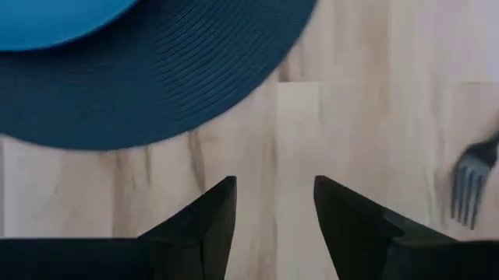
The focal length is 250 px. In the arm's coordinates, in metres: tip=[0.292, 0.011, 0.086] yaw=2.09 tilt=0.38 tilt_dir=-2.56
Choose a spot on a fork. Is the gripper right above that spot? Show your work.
Fork: at (468, 187)
Going straight down, the gripper lands at: (265, 167)
Error right in the picture ≈ 0.162 m
Error up in the picture ≈ -0.015 m
Picture right, in the arm's axes = (cos(yaw), sin(yaw)) = (cos(2.09), sin(2.09)) = (-0.496, 0.868)
Picture up, in the arm's axes = (-sin(yaw), cos(yaw)) = (-0.868, -0.496)
Move = error right · picture right + error up · picture up = 0.162 · (-0.496, 0.868) + (-0.015) · (-0.868, -0.496) = (-0.067, 0.148) m
Target = tip + move = (0.292, 0.011) + (-0.067, 0.148) = (0.225, 0.159) m
Distance to move = √((-0.067)² + 0.148²) = 0.162 m
Lined up (within 0.02 m)? 0.162 ≥ 0.02, so no
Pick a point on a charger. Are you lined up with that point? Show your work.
Charger: at (156, 85)
Going straight down, the gripper lands at: (265, 167)
Error right in the picture ≈ -0.087 m
Error up in the picture ≈ 0.066 m
Picture right, in the arm's axes = (cos(yaw), sin(yaw)) = (cos(2.09), sin(2.09)) = (-0.496, 0.868)
Picture up, in the arm's axes = (-sin(yaw), cos(yaw)) = (-0.868, -0.496)
Move = error right · picture right + error up · picture up = -0.087 · (-0.496, 0.868) + 0.066 · (-0.868, -0.496) = (-0.014, -0.108) m
Target = tip + move = (0.292, 0.011) + (-0.014, -0.108) = (0.278, -0.097) m
Distance to move = √((-0.014)² + (-0.108)²) = 0.109 m
Lined up (within 0.02 m)? 0.109 ≥ 0.02, so no
